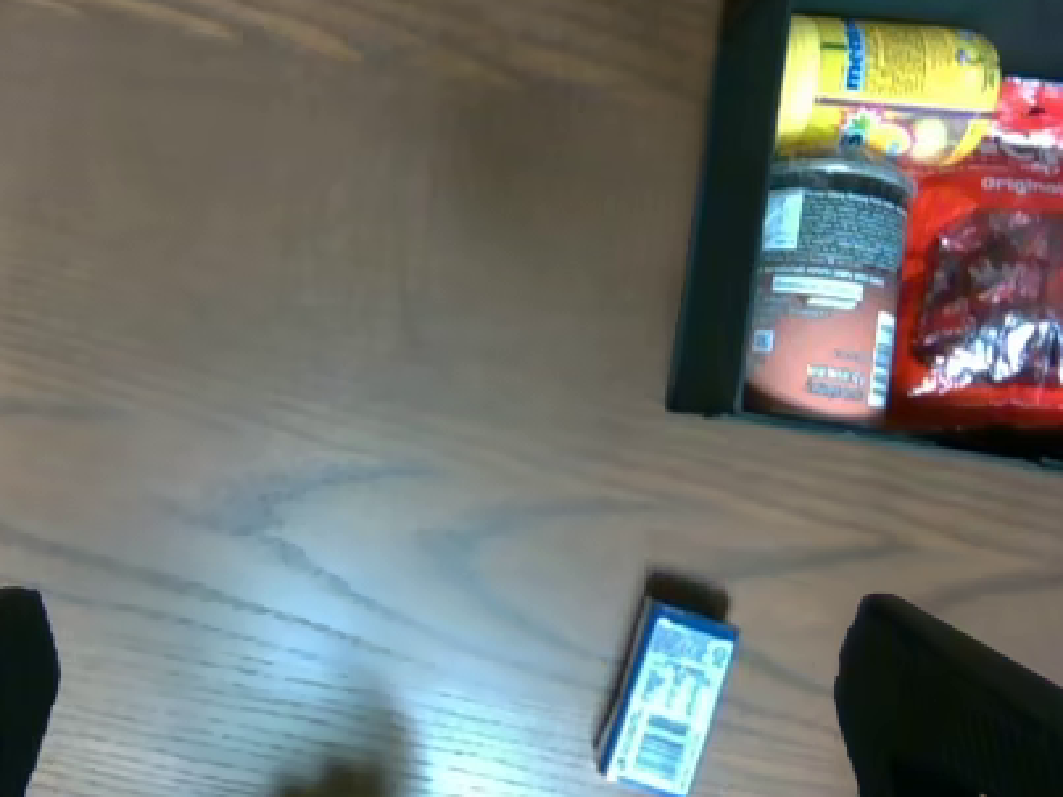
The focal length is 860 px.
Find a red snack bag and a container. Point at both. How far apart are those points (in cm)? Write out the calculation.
Red snack bag: pixel (1003, 360), depth ≈ 34.3 cm
Container: pixel (834, 233), depth ≈ 32.3 cm
Offset across the image ≈ 9.2 cm
Depth offset = 34.3 − 32.3 = 2.0 cm
Distance = √(offset across the image² + depth offset²) = √(9.2² + 2.0²) = 9.4 cm
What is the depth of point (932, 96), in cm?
33.5
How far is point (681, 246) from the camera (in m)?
0.395
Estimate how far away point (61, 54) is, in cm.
40.2
